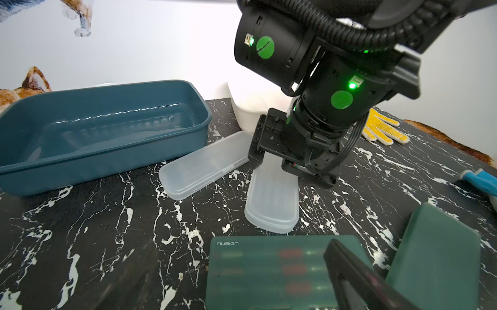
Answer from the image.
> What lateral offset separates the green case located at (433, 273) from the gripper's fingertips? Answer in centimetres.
Right 22.7 cm
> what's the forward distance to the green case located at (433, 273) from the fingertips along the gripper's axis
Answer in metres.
0.060 m
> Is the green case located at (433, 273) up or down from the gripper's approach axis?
Down
